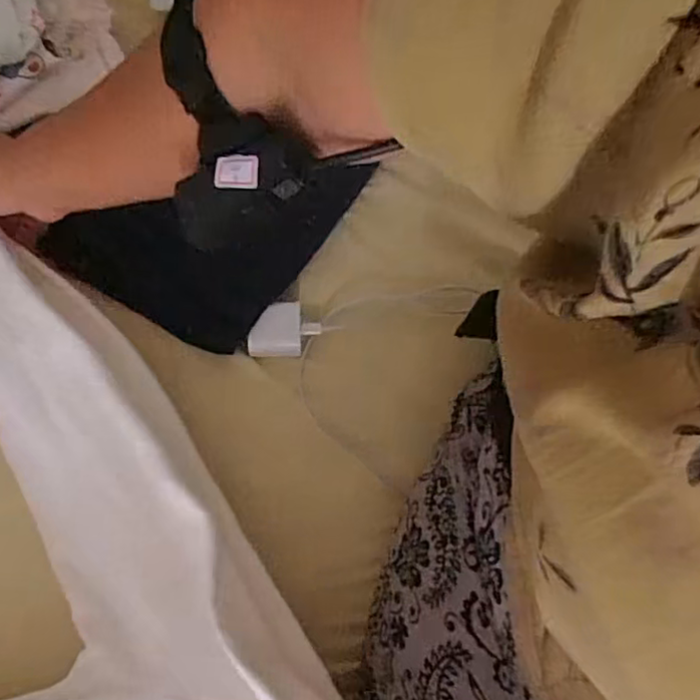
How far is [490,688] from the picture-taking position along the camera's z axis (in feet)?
1.136

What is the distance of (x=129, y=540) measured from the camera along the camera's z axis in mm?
405

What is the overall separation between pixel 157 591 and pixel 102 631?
1.82 inches

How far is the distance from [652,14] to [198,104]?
20.8 centimetres

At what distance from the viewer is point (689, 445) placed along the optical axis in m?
0.172

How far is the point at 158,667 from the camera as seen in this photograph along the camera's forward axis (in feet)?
1.210

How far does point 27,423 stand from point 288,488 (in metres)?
0.201

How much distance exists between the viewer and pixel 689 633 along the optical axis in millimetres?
191

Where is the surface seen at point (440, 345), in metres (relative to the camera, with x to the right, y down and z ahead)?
(0.069, 0.000, 0.552)

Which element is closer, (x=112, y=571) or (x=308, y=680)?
(x=308, y=680)

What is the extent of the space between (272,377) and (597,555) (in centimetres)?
34.6

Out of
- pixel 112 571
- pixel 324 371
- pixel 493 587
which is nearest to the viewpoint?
pixel 493 587

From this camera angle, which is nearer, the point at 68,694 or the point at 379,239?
the point at 68,694

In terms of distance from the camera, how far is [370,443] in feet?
1.722

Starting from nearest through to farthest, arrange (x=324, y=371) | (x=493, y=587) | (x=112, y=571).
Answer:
(x=493, y=587) → (x=112, y=571) → (x=324, y=371)

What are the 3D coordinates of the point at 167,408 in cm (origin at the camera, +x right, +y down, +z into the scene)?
(-13.2, 4.3, 44.8)

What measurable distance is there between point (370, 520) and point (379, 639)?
110mm

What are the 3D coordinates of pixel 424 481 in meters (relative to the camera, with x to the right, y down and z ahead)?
(0.047, 0.092, 0.447)

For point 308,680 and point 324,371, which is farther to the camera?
point 324,371

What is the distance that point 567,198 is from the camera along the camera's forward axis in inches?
9.29

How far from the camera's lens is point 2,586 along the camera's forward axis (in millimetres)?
437

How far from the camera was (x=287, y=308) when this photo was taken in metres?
0.529

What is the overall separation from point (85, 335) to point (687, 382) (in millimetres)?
377
